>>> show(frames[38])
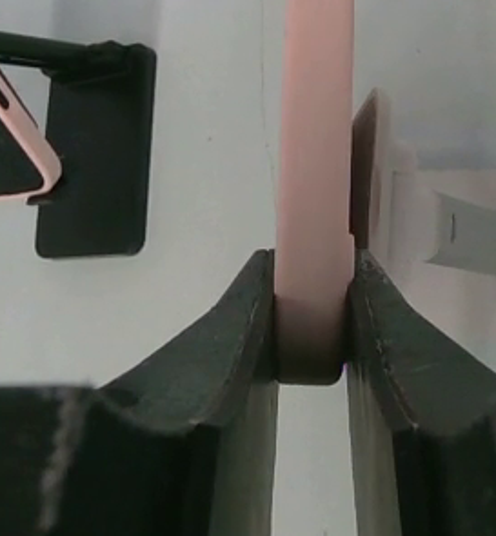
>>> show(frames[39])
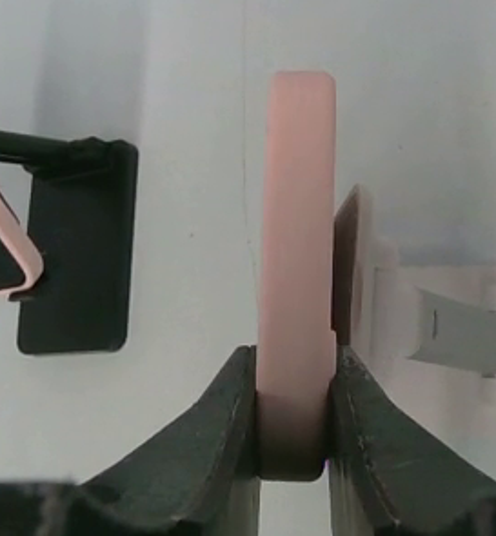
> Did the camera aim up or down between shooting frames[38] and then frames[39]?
Up
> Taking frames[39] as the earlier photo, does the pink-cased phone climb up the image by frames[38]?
Yes
